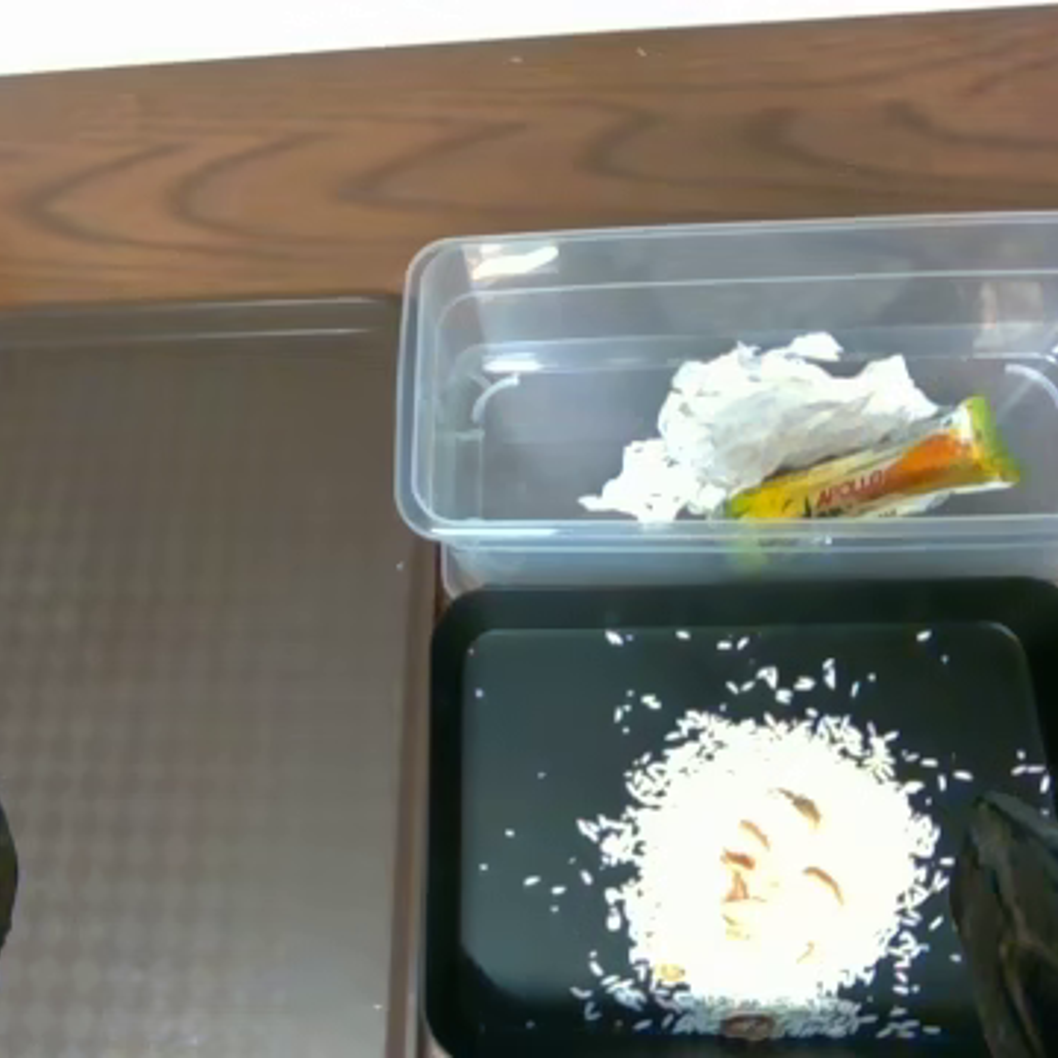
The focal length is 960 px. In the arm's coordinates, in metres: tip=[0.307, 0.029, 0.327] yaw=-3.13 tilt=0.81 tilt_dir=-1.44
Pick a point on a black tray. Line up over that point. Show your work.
Black tray: at (533, 753)
Going straight down, the gripper lands at: (569, 892)
Error right in the image ≈ -0.014 m
Error up in the image ≈ 0.058 m
Image right, in the arm's axes = (cos(yaw), sin(yaw)) = (cos(-3.13), sin(-3.13)) = (-1.000, -0.012)
Image up, in the arm's axes = (-sin(yaw), cos(yaw)) = (0.012, -1.000)
Move = error right × image right + error up × image up = -0.014 × (-1.000, -0.012) + 0.058 × (0.012, -1.000) = (0.015, -0.058) m
New position = tip + move = (0.307, 0.029) + (0.015, -0.058) = (0.322, -0.029) m
Distance to move = √(0.015² + (-0.058)²) = 0.060 m
Lined up to begin with (within 0.02 m)? 0.060 ≥ 0.02, so no
